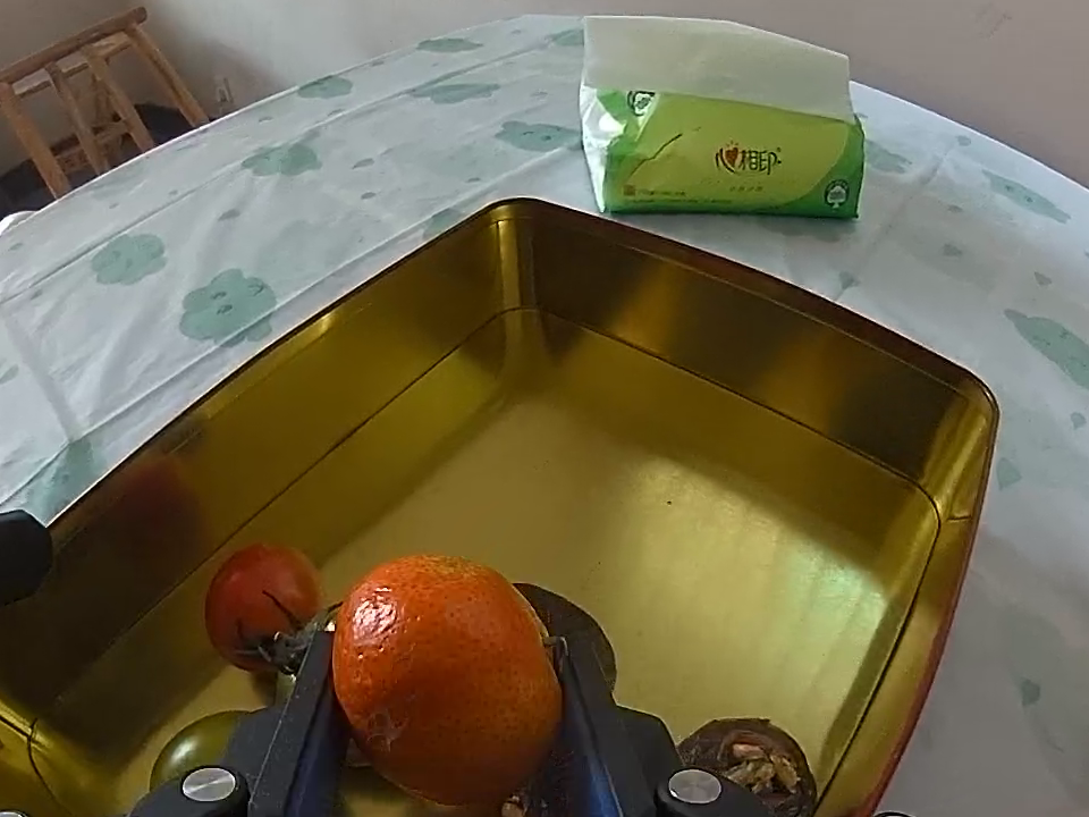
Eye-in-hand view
**Shooting from very close at one fixed distance, which of the mandarin seen at (441, 667) or the green tissue pack would need fewer photos stitched together to cover all of it?**
the mandarin

**Which way would a fan aimed from the red tomato seen at (264, 591) at the green tissue pack push the air, left or right as seen by the camera?**
right

**To set a cup at the far left of the pair in the image, next to which object should it go, the red tomato seen at (264, 591) or the mandarin seen at (441, 667)?**
the red tomato

**A tally swapped the sizes of the two items. Which item, the green tissue pack or the red tomato seen at (264, 591), did it record as the large one?**
the red tomato

**From the camera's view, which side of the mandarin seen at (441, 667) should I push, right or left, to slide it toward the green tissue pack?**
left

